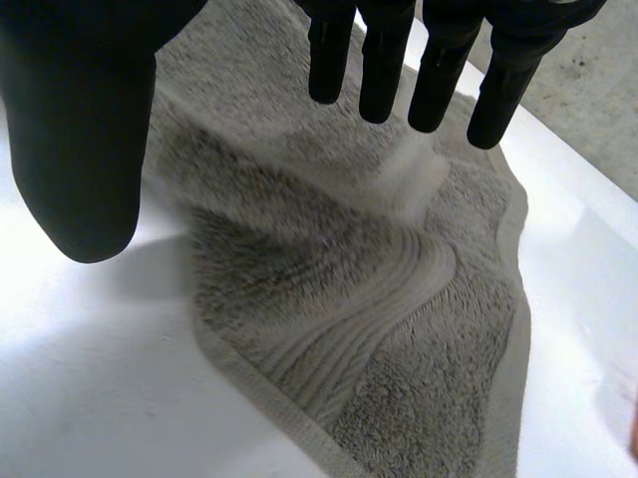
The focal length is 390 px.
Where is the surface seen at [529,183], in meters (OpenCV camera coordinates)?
(0.185, -0.045, 0.337)

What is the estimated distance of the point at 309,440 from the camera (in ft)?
0.381

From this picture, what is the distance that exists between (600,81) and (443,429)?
1.715 feet

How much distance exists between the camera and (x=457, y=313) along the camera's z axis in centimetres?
18.3

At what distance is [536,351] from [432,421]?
0.284ft

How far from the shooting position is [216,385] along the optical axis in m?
0.114

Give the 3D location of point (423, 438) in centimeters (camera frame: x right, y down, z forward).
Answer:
(3.7, 7.0, 13.4)

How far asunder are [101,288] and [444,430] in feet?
0.409

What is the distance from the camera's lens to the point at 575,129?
507 millimetres

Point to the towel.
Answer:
(349,299)

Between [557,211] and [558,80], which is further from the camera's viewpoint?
[558,80]

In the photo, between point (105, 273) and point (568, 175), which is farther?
point (568, 175)

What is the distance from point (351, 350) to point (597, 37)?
0.537 m

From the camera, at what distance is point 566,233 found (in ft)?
0.995

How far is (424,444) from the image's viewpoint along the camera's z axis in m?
0.133

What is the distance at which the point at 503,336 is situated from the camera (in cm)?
18.8

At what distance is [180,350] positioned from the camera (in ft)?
0.379

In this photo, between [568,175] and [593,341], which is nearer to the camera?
[593,341]
